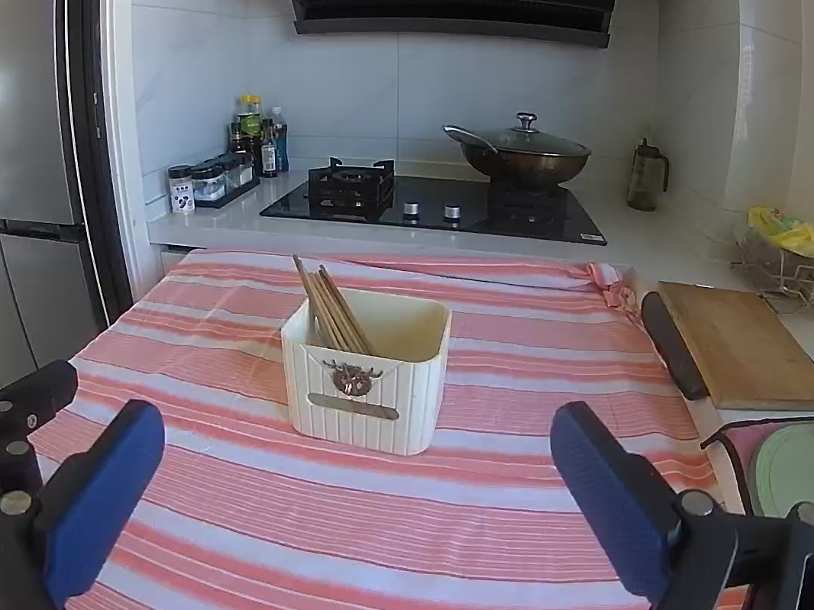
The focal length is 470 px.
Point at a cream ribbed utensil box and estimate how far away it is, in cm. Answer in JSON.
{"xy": [369, 401], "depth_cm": 45.0}
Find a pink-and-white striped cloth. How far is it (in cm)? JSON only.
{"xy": [285, 577], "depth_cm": 33.0}
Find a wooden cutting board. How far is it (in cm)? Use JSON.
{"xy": [751, 363], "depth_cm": 43.3}
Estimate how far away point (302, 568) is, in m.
0.339
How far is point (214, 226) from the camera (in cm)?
97.7
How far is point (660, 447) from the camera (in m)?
0.418
